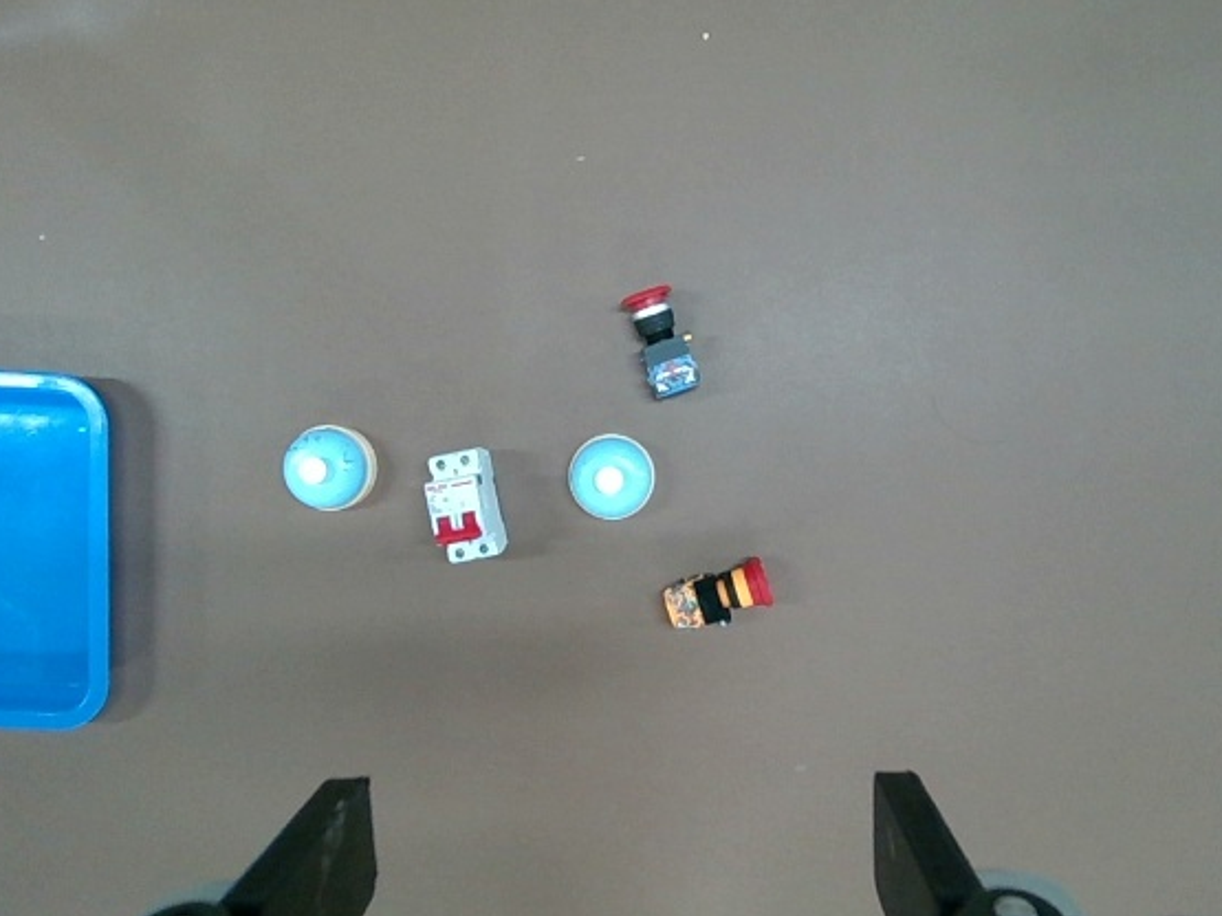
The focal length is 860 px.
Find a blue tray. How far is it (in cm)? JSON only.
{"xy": [40, 454], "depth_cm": 63.9}
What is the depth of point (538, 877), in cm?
67.2
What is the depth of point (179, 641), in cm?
65.5
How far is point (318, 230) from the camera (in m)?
0.63
